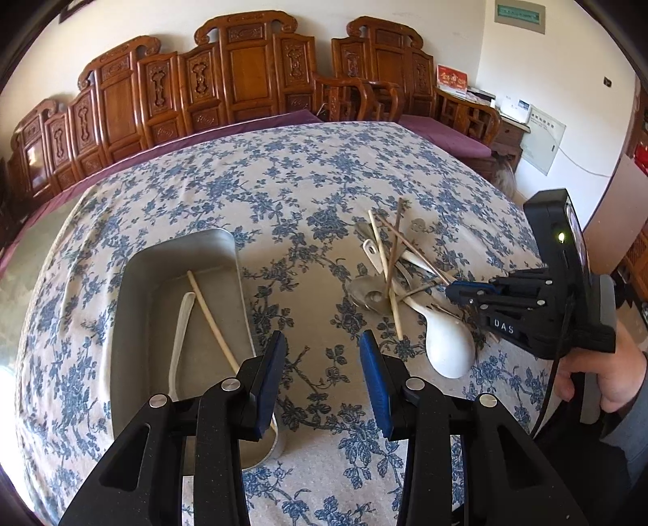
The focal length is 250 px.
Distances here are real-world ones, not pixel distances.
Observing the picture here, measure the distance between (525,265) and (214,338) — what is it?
1.359 feet

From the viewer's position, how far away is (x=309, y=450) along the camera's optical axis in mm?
151

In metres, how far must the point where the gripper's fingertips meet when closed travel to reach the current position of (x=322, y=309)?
0.102

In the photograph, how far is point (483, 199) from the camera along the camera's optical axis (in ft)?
1.289

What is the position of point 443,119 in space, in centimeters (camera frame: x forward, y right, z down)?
(120.5, 74.9, -97.7)

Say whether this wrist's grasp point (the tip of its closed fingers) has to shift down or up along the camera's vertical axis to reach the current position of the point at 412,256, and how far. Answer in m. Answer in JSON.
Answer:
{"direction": "up", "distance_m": 0.056}

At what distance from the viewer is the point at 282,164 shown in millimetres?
430

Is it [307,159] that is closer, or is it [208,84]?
[307,159]

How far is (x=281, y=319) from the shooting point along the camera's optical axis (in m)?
0.224

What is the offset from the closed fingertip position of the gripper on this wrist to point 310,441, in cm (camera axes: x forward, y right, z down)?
(2.5, -0.9, 8.9)

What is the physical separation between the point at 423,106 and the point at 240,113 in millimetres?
1108

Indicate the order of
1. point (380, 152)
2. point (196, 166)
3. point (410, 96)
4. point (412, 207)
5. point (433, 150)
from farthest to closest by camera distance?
point (410, 96), point (433, 150), point (380, 152), point (196, 166), point (412, 207)

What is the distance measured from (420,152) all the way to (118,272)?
25.24 inches

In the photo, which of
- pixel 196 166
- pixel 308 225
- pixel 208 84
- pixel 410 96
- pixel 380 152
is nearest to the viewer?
pixel 308 225

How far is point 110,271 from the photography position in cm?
25.1

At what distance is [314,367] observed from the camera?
196 millimetres

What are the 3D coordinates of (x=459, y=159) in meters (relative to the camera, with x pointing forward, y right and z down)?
(0.896, 0.597, -0.511)

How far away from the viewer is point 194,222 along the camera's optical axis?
31.5 cm

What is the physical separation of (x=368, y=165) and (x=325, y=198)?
0.153m

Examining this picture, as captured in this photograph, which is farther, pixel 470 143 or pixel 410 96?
pixel 410 96

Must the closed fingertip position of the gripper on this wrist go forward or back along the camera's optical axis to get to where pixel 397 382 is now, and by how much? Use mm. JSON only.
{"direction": "back", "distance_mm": 48}

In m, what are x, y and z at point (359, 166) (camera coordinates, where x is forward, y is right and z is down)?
(0.431, 0.066, -0.202)

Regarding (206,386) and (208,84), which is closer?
(206,386)

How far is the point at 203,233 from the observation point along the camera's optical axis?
0.729 ft

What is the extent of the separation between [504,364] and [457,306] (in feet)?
0.272

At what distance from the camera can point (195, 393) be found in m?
0.172

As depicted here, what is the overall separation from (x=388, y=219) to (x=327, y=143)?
29.3 cm
